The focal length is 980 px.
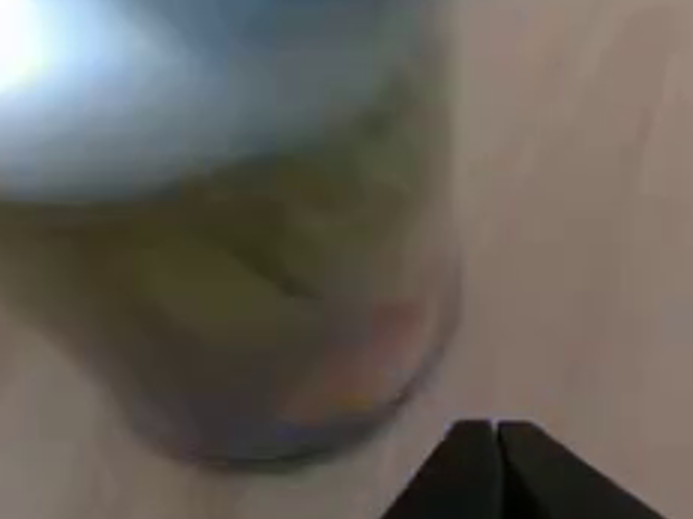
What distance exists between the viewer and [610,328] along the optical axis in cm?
16.9

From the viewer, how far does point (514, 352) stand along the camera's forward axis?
0.17m

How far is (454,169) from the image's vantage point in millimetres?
185

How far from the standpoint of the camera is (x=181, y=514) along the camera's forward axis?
160 mm

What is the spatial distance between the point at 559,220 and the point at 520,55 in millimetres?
38

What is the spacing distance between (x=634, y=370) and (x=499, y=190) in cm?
4.2

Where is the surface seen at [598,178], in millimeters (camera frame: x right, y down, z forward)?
(48, -15, 183)

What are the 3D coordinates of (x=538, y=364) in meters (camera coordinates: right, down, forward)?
(0.033, 0.018, 0.167)

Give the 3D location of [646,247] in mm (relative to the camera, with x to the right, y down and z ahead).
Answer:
(55, -2, 176)

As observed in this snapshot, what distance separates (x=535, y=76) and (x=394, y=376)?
0.243 ft

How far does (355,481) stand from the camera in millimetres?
160

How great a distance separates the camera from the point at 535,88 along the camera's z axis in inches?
7.56

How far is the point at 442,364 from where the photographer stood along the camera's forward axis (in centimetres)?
16.8

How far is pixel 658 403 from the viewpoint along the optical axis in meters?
0.16

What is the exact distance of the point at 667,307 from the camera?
17.0cm

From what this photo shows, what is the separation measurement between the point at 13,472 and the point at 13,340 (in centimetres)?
2.4

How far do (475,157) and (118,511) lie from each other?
90 millimetres
